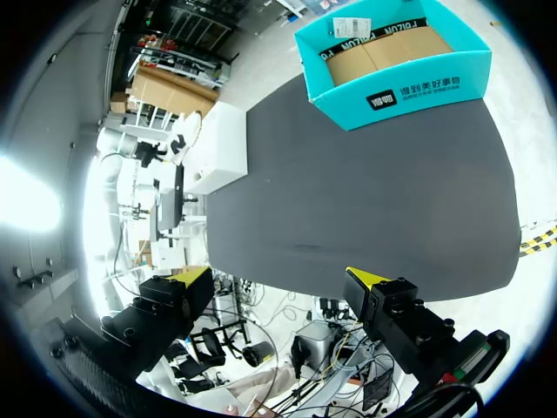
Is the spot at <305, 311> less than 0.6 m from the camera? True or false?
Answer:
false
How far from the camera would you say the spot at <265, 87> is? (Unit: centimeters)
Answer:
Estimated at 196.9 cm.
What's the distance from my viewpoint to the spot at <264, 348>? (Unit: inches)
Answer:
Estimated at 59.7 in.
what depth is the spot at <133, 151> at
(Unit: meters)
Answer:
0.572 m, roughly.
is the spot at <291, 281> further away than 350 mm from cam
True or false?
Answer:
true
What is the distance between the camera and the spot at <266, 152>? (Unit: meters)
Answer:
It's about 0.620 m away.
